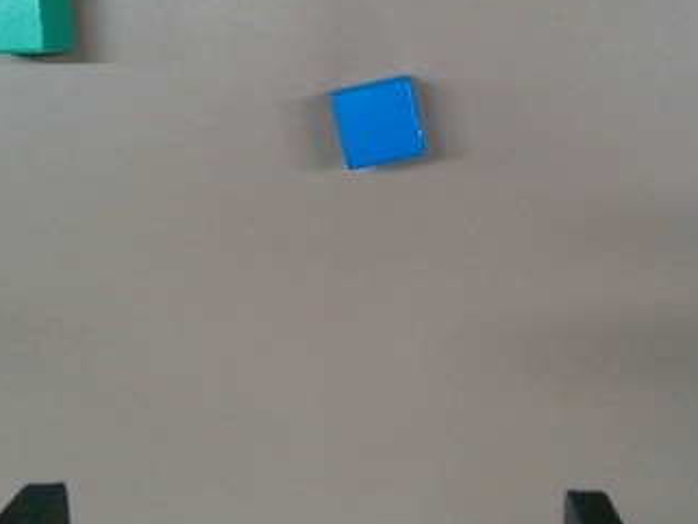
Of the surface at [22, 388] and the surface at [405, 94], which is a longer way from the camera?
the surface at [22, 388]
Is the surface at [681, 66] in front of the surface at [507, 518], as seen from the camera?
yep
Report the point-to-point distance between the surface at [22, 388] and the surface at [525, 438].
approximately 0.367 metres
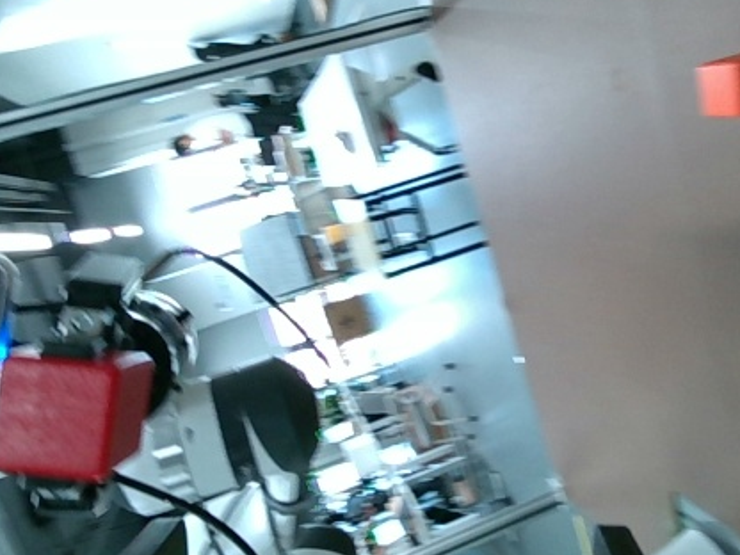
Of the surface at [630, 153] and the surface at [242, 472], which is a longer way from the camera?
the surface at [630, 153]
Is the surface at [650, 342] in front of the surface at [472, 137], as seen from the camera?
yep
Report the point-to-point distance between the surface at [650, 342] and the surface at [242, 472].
approximately 0.684 metres
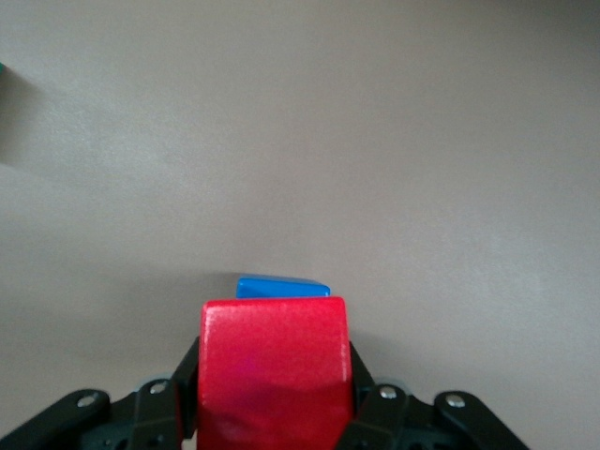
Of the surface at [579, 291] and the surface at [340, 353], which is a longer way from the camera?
the surface at [579, 291]
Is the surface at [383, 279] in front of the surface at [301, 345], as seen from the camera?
nope
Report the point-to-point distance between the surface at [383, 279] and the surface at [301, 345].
approximately 0.130 metres
